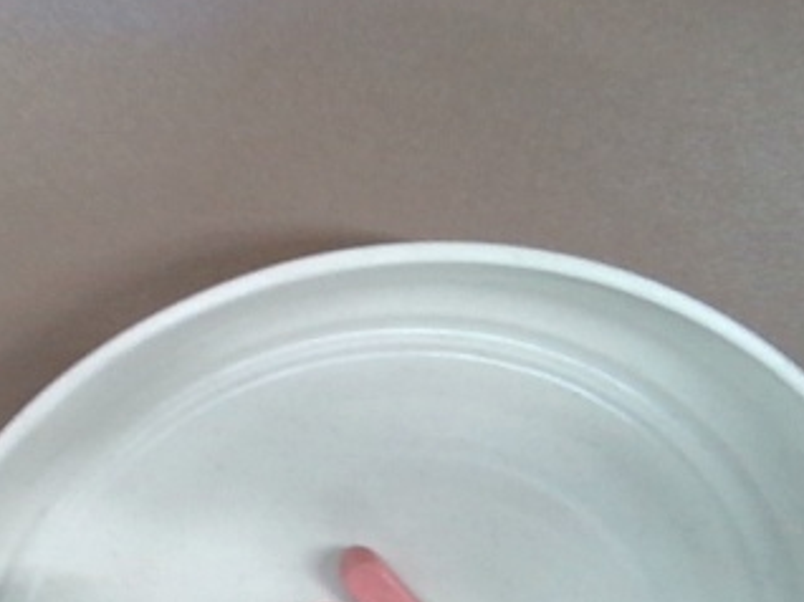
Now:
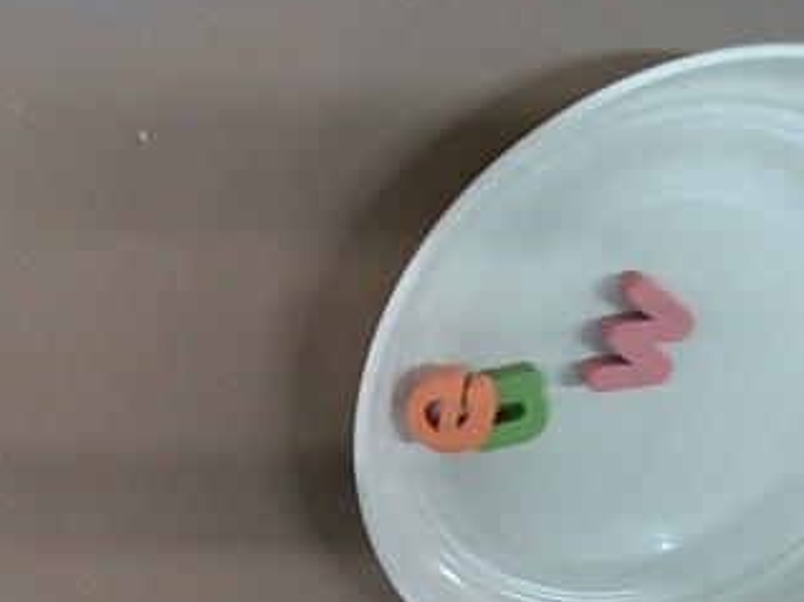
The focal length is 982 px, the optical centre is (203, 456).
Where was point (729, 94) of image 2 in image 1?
[514, 323]
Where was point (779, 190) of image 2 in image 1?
[589, 481]
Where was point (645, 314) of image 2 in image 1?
out of view
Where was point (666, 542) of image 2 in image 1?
out of view
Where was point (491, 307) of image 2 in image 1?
[149, 555]
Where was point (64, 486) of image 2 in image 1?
out of view
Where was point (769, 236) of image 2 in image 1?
[572, 543]
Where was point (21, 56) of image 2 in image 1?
out of view
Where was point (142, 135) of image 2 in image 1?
out of view
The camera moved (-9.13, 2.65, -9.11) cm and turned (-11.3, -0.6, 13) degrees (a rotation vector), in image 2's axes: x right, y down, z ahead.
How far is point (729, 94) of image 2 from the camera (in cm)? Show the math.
Same point in image 1: (514, 323)
Lens distortion: small
Corrected for the turn = (514, 323) rotated by (11.3, 0.6, -13) degrees = (480, 45)
Disparity in x = 480 - 729 = -249 px
Pixels from centre = 480 - 203 = 277 px
Depth = (focal length * move right - pixels from centre * move ahead) / disparity = (982 * (-9.13) - 277 * (-9.11)) / (-249) = (-8965.66 - (-2523.47)) / (-249) = -6442.19 / (-249) = 25.9 cm
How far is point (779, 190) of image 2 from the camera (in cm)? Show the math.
Same point in image 1: (589, 481)
Lens distortion: small
Corrected for the turn = (589, 481) rotated by (11.3, 0.6, -13) degrees = (583, 195)
Disparity in x = 583 - 779 = -196 px
Pixels from centre = 583 - 203 = 380 px
Depth = (focal length * move right - pixels from centre * move ahead) / disparity = (982 * (-9.13) - 380 * (-9.11)) / (-196) = (-8965.66 - (-3461.8)) / (-196) = -5503.86 / (-196) = 28.1 cm
